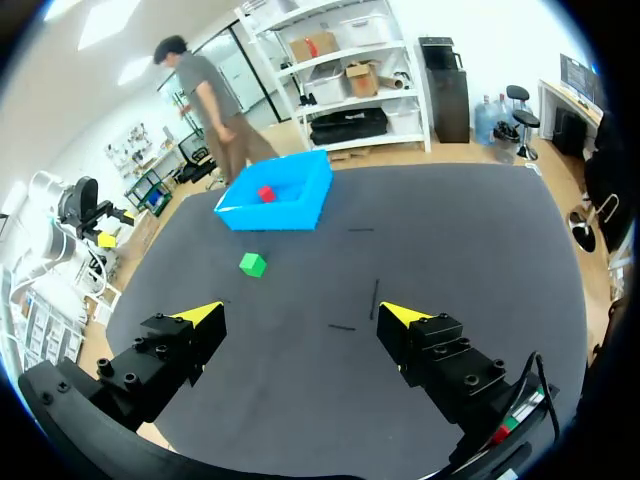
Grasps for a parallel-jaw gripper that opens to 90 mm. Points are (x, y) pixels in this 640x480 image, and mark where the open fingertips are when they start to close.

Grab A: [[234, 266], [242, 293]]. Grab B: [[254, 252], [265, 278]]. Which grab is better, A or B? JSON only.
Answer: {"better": "B", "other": "misses"}

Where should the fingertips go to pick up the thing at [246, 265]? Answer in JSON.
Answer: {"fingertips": [[239, 274], [272, 258]]}

